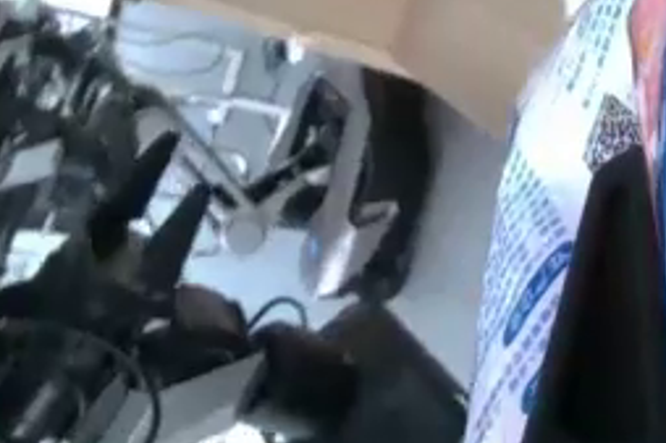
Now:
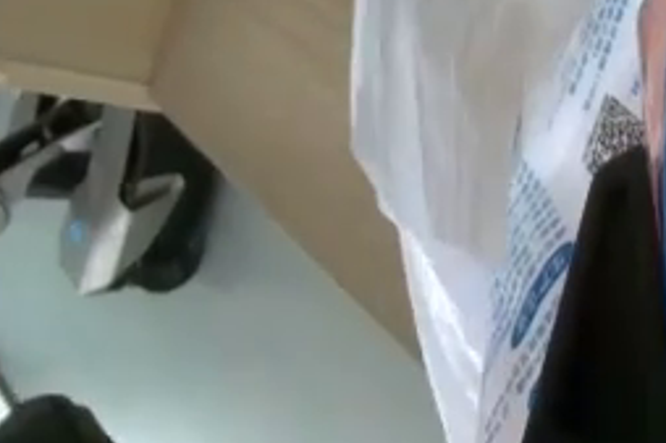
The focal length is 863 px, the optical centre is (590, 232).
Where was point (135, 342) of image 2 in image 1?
hidden
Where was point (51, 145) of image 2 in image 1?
[298, 178]
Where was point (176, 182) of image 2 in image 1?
[392, 208]
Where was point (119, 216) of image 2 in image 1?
[347, 232]
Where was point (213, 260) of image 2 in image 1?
[418, 274]
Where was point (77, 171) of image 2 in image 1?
[316, 199]
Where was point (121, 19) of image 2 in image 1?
[381, 6]
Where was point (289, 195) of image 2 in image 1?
[484, 95]
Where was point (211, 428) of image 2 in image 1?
hidden
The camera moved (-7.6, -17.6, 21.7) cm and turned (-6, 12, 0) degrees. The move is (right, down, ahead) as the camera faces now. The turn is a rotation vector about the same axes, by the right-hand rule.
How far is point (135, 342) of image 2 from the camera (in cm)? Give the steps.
Same point in image 1: hidden, so can't triangulate
Depth by eye ≈ 200.5 cm
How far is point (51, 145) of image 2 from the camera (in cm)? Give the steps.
Same point in image 1: (298, 178)
Lens distortion: too large to triangulate
Depth by eye ≈ 179.2 cm
